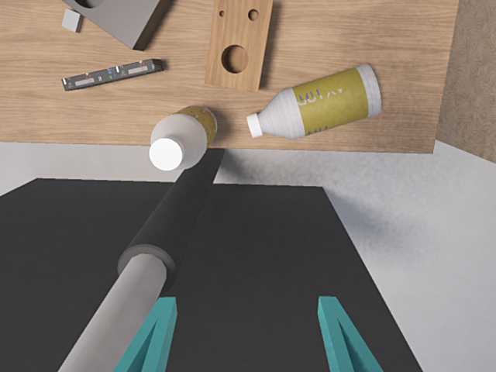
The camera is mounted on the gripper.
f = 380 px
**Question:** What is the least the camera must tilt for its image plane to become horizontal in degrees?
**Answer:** approx. 17 deg

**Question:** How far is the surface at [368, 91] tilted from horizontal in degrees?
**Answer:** approx. 7 deg

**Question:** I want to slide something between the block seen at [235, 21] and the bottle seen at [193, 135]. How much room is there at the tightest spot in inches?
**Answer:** approx. 1.3 in

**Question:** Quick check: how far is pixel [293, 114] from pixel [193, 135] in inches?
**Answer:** approx. 5.2 in

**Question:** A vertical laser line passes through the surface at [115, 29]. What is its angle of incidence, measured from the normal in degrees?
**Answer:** approx. 0 deg

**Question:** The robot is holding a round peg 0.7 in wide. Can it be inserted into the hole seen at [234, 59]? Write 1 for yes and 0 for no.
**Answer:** 1

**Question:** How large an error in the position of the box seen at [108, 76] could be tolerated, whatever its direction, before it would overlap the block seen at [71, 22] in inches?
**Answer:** approx. 2.1 in

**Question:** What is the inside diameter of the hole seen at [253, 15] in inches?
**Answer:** approx. 0.5 in

